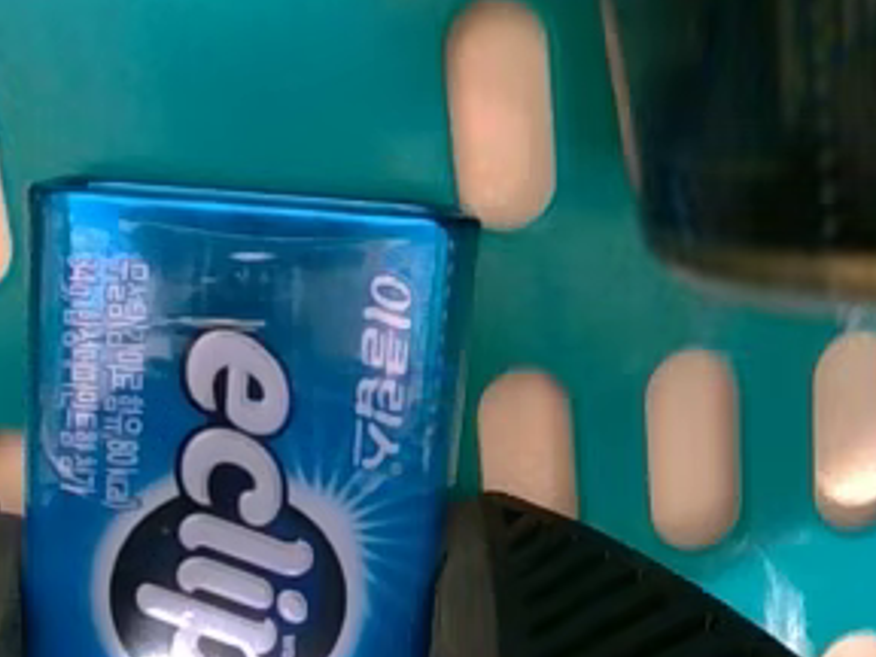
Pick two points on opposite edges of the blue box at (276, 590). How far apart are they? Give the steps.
True size ≈ 3.8 cm
Endpoints: (25, 572), (431, 602)
Size in the image = √((431 - 25)² + (602 - 572)²) = 407 px
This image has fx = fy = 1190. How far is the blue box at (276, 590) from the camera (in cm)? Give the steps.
Distance from the camera = focal length · true size / size in the image = 1190 · 3.8 / 407 = 11.1 cm
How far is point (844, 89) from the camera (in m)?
0.067
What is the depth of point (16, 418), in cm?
12.9
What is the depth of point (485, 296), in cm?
12.4
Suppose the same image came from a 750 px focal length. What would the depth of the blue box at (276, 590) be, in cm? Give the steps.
Distance from the camera = focal length · true size / size in the image = 750 · 3.8 / 407 = 7.0 cm
